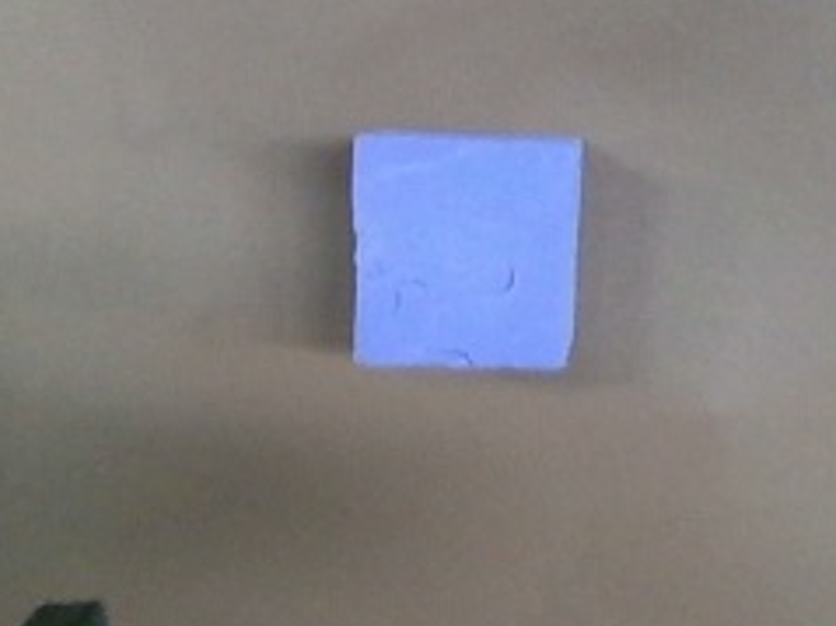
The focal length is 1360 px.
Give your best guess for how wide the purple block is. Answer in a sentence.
That'd be about 0.060 m.
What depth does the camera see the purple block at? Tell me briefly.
Maybe 0.361 m.
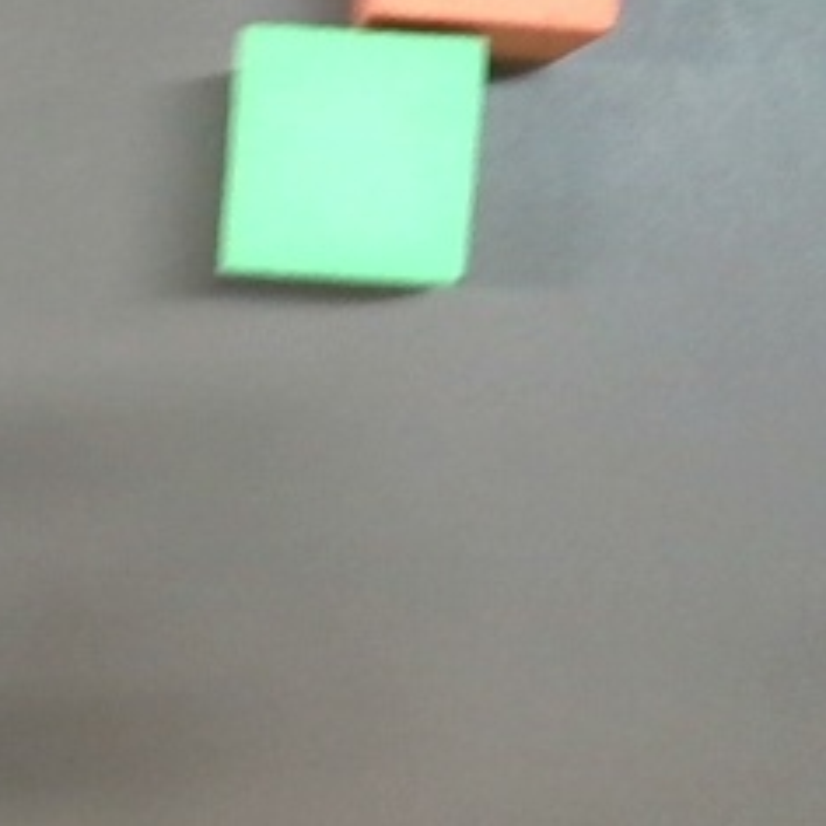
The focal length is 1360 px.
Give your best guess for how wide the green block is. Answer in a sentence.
That'd be about 0.064 m.
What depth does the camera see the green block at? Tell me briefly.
Maybe 0.345 m.
